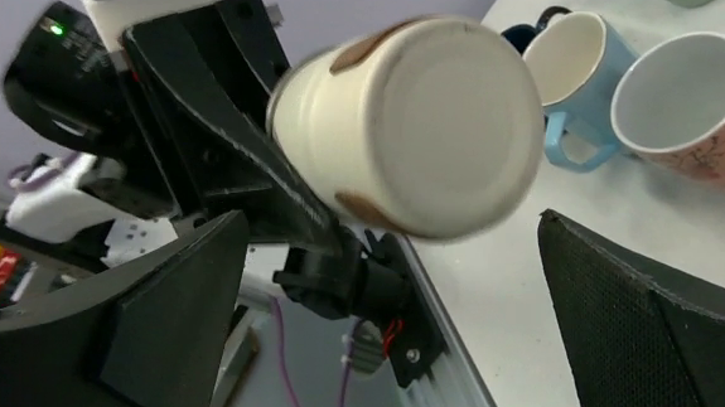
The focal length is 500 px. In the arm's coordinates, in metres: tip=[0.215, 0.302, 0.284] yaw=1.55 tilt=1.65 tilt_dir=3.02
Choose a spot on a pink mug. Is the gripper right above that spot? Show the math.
Pink mug: at (696, 107)
Where the gripper would land: (389, 209)
Error right in the picture ≈ 0.057 m
Error up in the picture ≈ 0.164 m
Picture right, in the arm's axes = (cos(yaw), sin(yaw)) = (cos(1.55), sin(1.55)) = (0.021, 1.000)
Picture up, in the arm's axes = (-sin(yaw), cos(yaw)) = (-1.000, 0.021)
Move = error right × picture right + error up × picture up = 0.057 × (0.021, 1.000) + 0.164 × (-1.000, 0.021) = (-0.163, 0.060) m
Goal = tip + move = (0.215, 0.302) + (-0.163, 0.060) = (0.052, 0.362) m
Distance to move = √((-0.163)² + 0.060²) = 0.174 m
Lined up (within 0.02 m)? 0.174 ≥ 0.02, so no
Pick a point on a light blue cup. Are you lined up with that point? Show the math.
Light blue cup: at (579, 59)
Where the gripper would land: (389, 209)
Error right in the picture ≈ 0.016 m
Error up in the picture ≈ 0.227 m
Picture right, in the arm's axes = (cos(yaw), sin(yaw)) = (cos(1.55), sin(1.55)) = (0.021, 1.000)
Picture up, in the arm's axes = (-sin(yaw), cos(yaw)) = (-1.000, 0.021)
Move = error right × picture right + error up × picture up = 0.016 × (0.021, 1.000) + 0.227 × (-1.000, 0.021) = (-0.227, 0.021) m
Goal = tip + move = (0.215, 0.302) + (-0.227, 0.021) = (-0.012, 0.323) m
Distance to move = √((-0.227)² + 0.021²) = 0.228 m
Lined up (within 0.02 m)? 0.228 ≥ 0.02, so no
